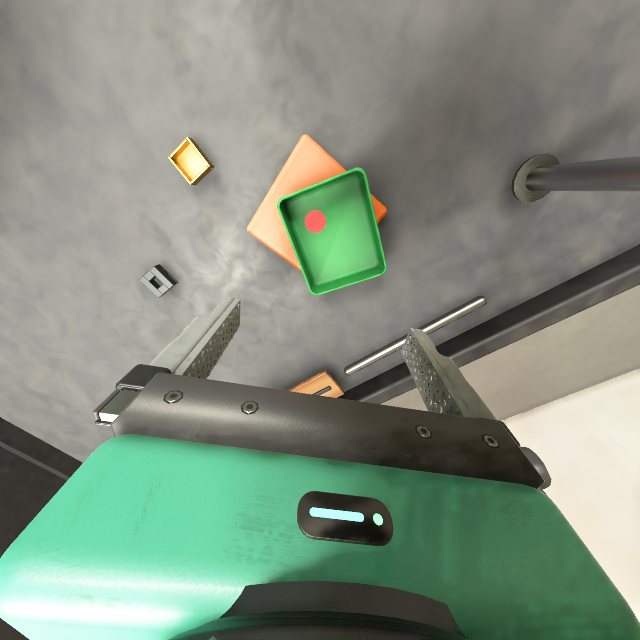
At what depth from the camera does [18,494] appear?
0.944 meters

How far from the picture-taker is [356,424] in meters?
0.070

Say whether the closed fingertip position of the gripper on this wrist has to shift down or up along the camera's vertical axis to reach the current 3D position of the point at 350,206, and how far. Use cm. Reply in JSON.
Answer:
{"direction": "up", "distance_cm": 14.1}

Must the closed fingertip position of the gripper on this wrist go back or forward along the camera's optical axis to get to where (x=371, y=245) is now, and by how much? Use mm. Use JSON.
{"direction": "forward", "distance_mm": 153}

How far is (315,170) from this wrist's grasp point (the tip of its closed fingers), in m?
0.212

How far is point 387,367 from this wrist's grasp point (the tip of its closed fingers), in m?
0.297

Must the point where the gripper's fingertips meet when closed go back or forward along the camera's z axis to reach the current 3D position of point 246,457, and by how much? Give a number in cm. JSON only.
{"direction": "back", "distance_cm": 10.9}

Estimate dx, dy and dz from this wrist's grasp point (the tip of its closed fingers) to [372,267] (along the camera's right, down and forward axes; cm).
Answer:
(6.7, -7.4, 16.3)

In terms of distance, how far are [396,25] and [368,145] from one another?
96mm

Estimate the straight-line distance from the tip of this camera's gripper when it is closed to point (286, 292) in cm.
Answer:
21.3

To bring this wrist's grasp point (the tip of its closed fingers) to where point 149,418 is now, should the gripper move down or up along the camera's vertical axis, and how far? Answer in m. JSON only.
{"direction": "down", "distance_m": 0.020}

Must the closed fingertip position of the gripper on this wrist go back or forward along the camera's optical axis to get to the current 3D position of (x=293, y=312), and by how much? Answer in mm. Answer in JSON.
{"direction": "forward", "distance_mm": 217}

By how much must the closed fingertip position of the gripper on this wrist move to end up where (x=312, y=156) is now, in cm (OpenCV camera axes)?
(-1.1, -18.8, 11.2)

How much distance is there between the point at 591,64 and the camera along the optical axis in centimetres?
24.7

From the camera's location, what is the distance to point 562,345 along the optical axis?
4.388 ft

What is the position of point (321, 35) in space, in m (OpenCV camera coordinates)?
(0.001, -0.277, 0.241)

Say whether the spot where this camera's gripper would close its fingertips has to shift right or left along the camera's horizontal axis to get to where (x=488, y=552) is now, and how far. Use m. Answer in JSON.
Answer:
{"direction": "right", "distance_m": 0.030}

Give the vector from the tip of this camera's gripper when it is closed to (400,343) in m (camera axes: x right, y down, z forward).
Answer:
(0.123, 0.032, 0.223)

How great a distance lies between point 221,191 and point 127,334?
28.4 cm

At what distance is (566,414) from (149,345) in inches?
81.14
